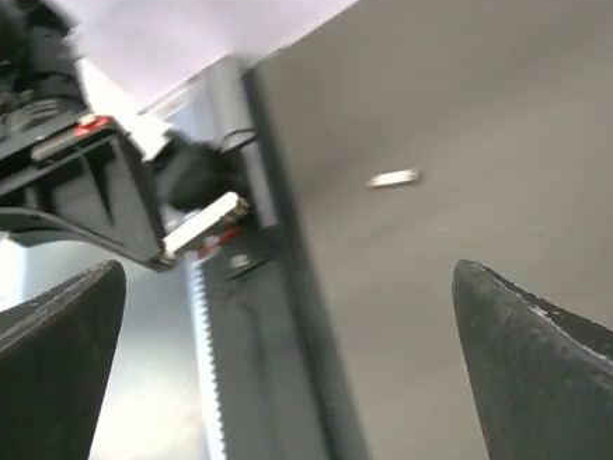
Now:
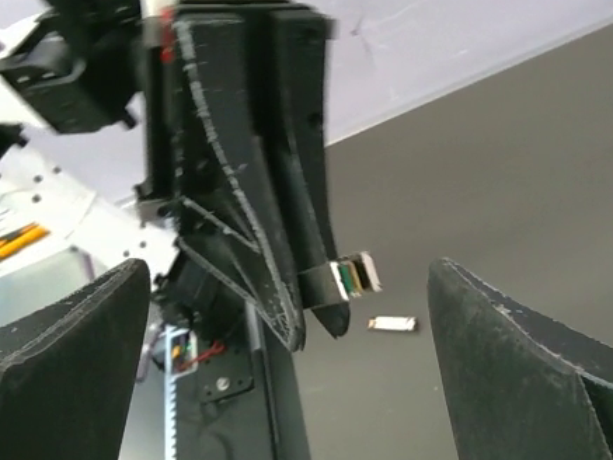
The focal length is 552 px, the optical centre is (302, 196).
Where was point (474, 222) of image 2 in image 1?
[467, 70]
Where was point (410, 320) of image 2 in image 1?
[413, 172]
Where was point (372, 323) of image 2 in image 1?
[370, 182]
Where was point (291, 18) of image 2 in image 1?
moved
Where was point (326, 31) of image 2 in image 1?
moved
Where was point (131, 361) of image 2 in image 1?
on the gripper
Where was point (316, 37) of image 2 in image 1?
moved
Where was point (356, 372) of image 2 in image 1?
[364, 228]
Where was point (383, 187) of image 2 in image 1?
[376, 54]
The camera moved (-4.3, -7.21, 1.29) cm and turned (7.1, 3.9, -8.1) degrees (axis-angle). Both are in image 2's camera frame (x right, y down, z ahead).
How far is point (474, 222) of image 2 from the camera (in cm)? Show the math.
In image 1: (467, 70)
Lens distortion: small
With the camera's turn undone = (467, 70) rotated by (-7.1, -3.9, 8.1) degrees = (435, 163)
Shift in y = 163 - 222 = -59 px
Pixels from centre = 163 - 196 = -33 px
Depth = (focal length * move down - pixels from centre * move ahead) / shift = (552 * (-7.21) - (-33) * 1.29) / (-59) = (-3979.92 - (-42.57)) / (-59) = -3937.35 / (-59) = 66.7 cm
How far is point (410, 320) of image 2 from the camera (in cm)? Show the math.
In image 1: (413, 172)
Lens distortion: small
With the camera's turn undone = (413, 172) rotated by (-7.1, -3.9, 8.1) degrees = (372, 253)
Shift in y = 253 - 320 = -67 px
Pixels from centre = 253 - 196 = 57 px
Depth = (focal length * move down - pixels from centre * move ahead) / shift = (552 * (-7.21) - 57 * 1.29) / (-67) = (-3979.92 - 73.53) / (-67) = -4053.45 / (-67) = 60.5 cm
